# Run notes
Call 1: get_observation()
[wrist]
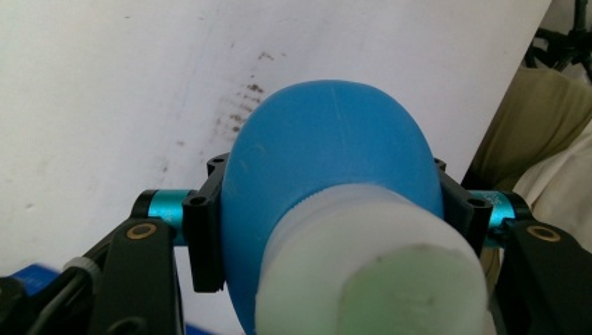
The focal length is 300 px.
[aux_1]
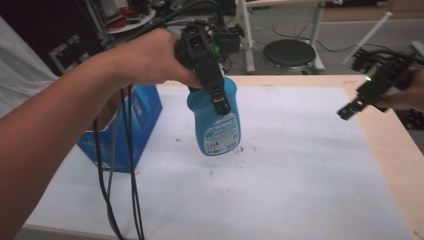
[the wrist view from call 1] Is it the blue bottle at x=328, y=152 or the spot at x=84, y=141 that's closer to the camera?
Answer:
the blue bottle at x=328, y=152
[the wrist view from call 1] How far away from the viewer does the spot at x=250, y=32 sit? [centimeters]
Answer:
29.6 centimeters
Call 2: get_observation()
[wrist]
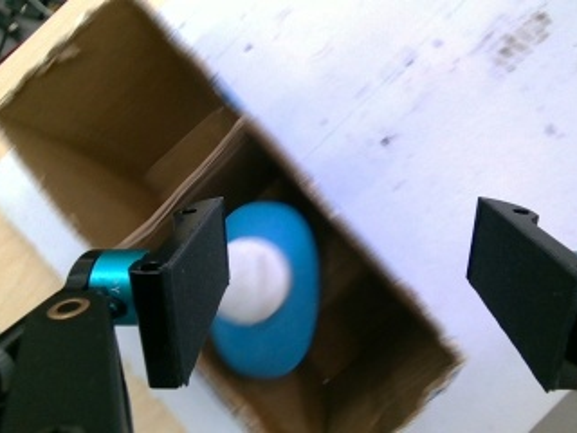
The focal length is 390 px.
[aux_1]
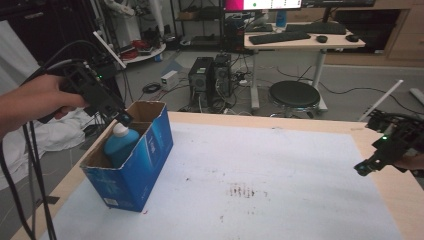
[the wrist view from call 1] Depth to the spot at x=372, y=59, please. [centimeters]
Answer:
30.2 centimeters
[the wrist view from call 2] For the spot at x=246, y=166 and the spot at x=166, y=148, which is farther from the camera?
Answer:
the spot at x=166, y=148
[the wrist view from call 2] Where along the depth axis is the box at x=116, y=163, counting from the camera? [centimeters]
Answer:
32.0 centimeters
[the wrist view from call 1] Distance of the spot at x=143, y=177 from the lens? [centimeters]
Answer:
31.3 centimeters
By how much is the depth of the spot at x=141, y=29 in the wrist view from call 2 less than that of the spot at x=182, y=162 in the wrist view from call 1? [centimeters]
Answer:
8.0 centimeters
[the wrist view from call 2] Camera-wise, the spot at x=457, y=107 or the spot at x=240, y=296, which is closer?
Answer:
the spot at x=240, y=296
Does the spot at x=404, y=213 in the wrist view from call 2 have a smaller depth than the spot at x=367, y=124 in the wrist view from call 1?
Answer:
nope
